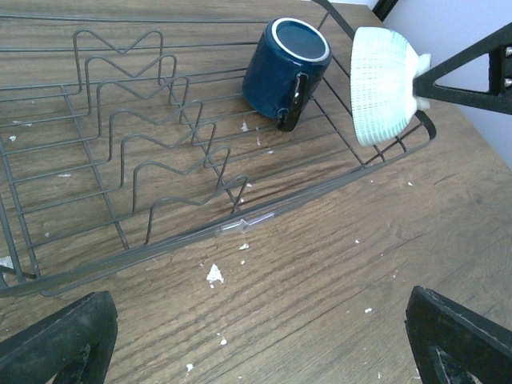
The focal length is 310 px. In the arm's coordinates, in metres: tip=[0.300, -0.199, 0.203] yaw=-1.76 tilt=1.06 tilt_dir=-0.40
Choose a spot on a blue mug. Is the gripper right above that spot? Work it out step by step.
Blue mug: at (282, 68)
Where the gripper would land: (178, 365)
Gap right in the image ≈ 0.062 m
Gap up in the image ≈ 0.280 m
Image right, in the arm's axes = (cos(yaw), sin(yaw)) = (cos(-1.76), sin(-1.76)) = (-0.188, -0.982)
Image up, in the arm's axes = (-sin(yaw), cos(yaw)) = (0.982, -0.188)
Move = gap right × image right + gap up × image up = 0.062 × (-0.188, -0.982) + 0.280 × (0.982, -0.188) = (0.263, -0.114) m
Goal = tip + move = (0.300, -0.199) + (0.263, -0.114) = (0.563, -0.313) m
Distance to move = √(0.263² + (-0.114)²) = 0.287 m
Lined up (within 0.02 m)? 0.287 ≥ 0.02, so no
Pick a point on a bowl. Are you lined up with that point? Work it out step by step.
Bowl: at (383, 84)
Where the gripper would land: (178, 365)
Gap right in the image ≈ 0.122 m
Gap up in the image ≈ 0.197 m
Image right, in the arm's axes = (cos(yaw), sin(yaw)) = (cos(-1.76), sin(-1.76)) = (-0.188, -0.982)
Image up, in the arm's axes = (-sin(yaw), cos(yaw)) = (0.982, -0.188)
Move = gap right × image right + gap up × image up = 0.122 × (-0.188, -0.982) + 0.197 × (0.982, -0.188) = (0.171, -0.157) m
Goal = tip + move = (0.300, -0.199) + (0.171, -0.157) = (0.471, -0.356) m
Distance to move = √(0.171² + (-0.157)²) = 0.232 m
Lined up (within 0.02 m)? 0.232 ≥ 0.02, so no
